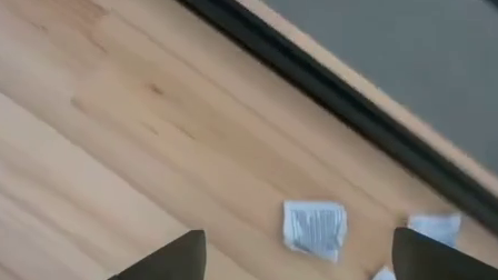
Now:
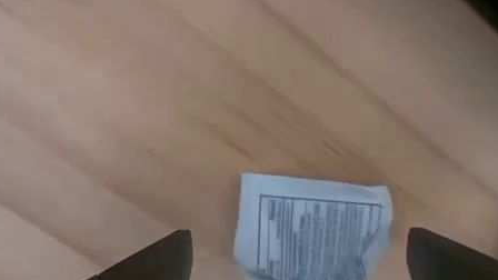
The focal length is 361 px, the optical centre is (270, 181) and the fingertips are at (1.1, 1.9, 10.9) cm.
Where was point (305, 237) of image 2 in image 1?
[312, 226]
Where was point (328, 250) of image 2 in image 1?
[322, 230]
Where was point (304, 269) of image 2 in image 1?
[313, 240]
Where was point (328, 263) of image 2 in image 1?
[323, 237]
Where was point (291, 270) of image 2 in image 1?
[308, 240]
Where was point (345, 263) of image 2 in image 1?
[329, 237]
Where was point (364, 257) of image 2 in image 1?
[337, 234]
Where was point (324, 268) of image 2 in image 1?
[321, 239]
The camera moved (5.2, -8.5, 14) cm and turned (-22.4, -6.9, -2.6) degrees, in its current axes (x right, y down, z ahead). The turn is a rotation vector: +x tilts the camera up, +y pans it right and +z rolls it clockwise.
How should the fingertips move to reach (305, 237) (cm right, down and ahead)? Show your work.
In image 1: (312, 226)
Lens distortion: small
With the camera's turn undone = (312, 226) rotated by (22.4, 6.9, 2.6) degrees = (360, 85)
Parallax in y = 85 − 237 = -152 px
Pixels from centre = 85 − 181 = -96 px
Depth = (focal length × move down − pixels from centre × move ahead) ÷ parallax = (361 × (-8.5) − (-96) × 14) ÷ (-152) = (-3068.5 − (-1344)) ÷ (-152) = -1724.5 ÷ (-152) = 11.3 cm
Right of the camera = (x − centre x) × depth ÷ focal length = (305 − 270) × 11.3 ÷ 361 = 1.1 cm
Down from the camera = (y − centre y) × depth ÷ focal length = (237 − 181) × 11.3 ÷ 361 = 1.8 cm
Offset = (right, down, depth) − fingertips = (1.1, 1.8, 11.3) − (1.1, 1.9, 10.9) = (0.0, -0.1, 0.4) cm
Between the fingers? yes
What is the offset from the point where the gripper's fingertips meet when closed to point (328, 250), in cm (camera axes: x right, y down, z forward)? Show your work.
In image 1: (322, 230)
Lens distortion: small
With the camera's turn undone = (322, 230) rotated by (22.4, 6.9, 2.6) degrees = (371, 89)
Parallax in y = 89 − 250 = -161 px
Pixels from centre = 89 − 181 = -92 px
Depth = (focal length × move down − pixels from centre × move ahead) ÷ parallax = (361 × (-8.5) − (-92) × 14) ÷ (-161) = (-3068.5 − (-1288)) ÷ (-161) = -1780.5 ÷ (-161) = 11.1 cm
Right of the camera = (x − centre x) × depth ÷ focal length = (328 − 270) × 11.1 ÷ 361 = 1.8 cm
Down from the camera = (y − centre y) × depth ÷ focal length = (250 − 181) × 11.1 ÷ 361 = 2.1 cm
Offset = (right, down, depth) − fingertips = (1.8, 2.1, 11.1) − (1.1, 1.9, 10.9) = (0.7, 0.2, 0.2) cm
Between the fingers? yes
